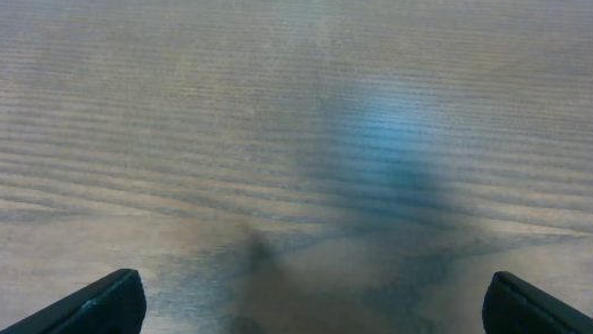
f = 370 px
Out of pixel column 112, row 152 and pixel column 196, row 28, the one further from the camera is pixel column 196, row 28.
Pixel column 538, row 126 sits 207 mm from the camera.
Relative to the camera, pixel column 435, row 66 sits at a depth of 229 mm.
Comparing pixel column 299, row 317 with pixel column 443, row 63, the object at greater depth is pixel column 443, row 63.
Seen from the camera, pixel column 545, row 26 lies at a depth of 241 mm.
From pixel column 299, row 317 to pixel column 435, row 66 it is 168 mm.
